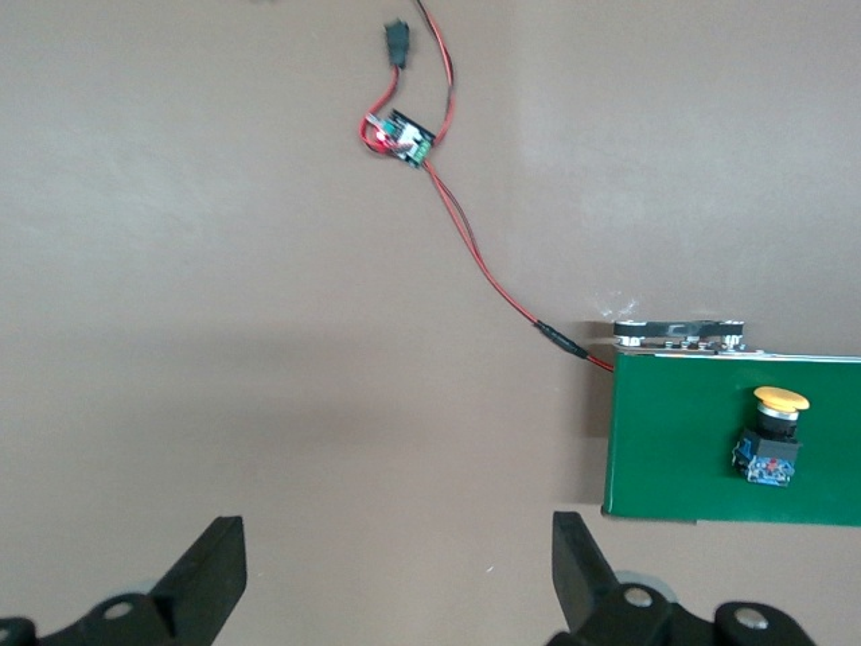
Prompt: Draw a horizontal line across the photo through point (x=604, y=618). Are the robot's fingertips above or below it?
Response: above

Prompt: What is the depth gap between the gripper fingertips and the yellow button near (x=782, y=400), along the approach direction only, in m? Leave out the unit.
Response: 0.263

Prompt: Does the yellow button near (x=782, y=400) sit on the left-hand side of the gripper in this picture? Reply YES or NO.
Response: NO

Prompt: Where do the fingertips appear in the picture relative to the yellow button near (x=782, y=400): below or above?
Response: below

